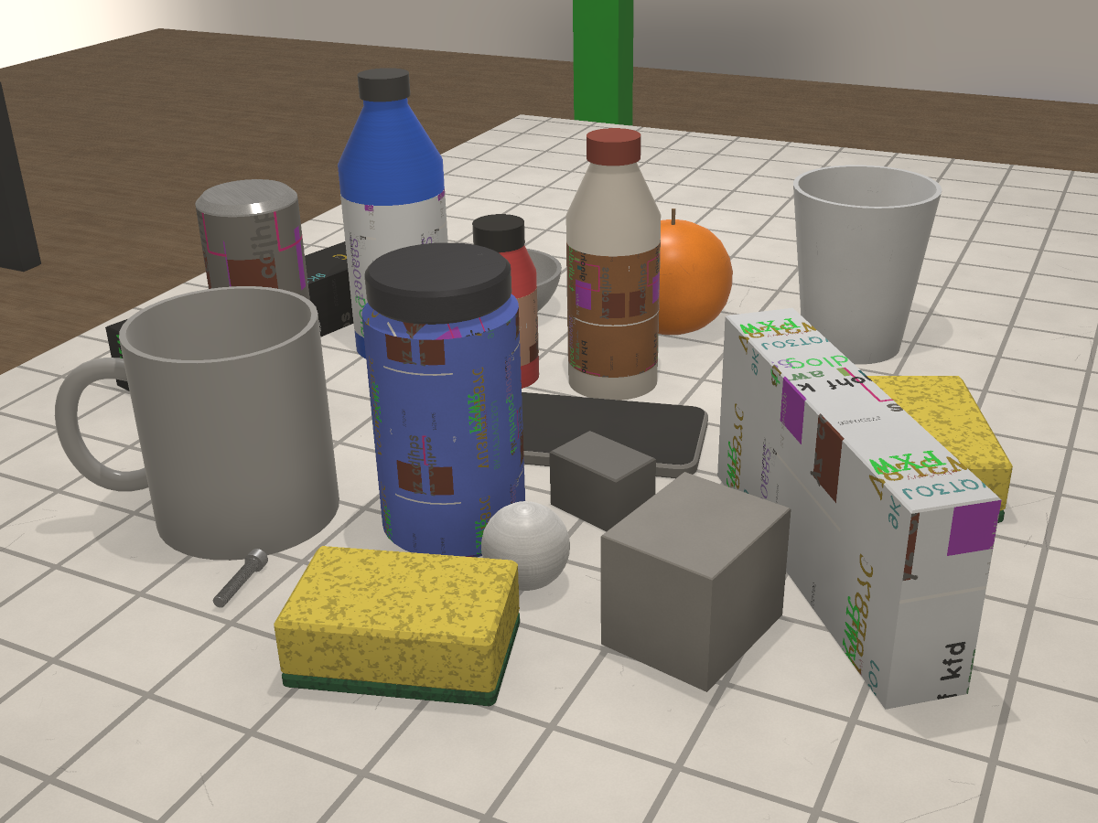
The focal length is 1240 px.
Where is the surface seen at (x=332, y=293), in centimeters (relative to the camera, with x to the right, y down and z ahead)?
(-14.2, -7.8, 81.0)

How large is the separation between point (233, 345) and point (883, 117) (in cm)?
426.1

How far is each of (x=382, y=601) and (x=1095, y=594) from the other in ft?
1.02

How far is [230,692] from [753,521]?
223 mm

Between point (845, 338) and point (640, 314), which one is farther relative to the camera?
point (845, 338)

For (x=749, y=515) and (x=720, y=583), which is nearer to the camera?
(x=720, y=583)

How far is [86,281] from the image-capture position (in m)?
3.21

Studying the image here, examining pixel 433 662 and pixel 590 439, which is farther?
pixel 590 439

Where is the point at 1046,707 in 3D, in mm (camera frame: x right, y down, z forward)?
(194, 115, 482)

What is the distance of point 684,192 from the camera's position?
1.07 meters

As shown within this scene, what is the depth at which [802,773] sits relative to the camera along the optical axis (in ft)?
1.49

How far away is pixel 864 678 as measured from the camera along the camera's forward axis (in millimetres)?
497

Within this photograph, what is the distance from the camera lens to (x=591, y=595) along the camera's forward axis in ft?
1.81

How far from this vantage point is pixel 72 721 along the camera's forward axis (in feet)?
1.59

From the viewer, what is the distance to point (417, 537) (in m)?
0.57

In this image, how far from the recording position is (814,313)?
2.485ft

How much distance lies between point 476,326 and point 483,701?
0.511ft
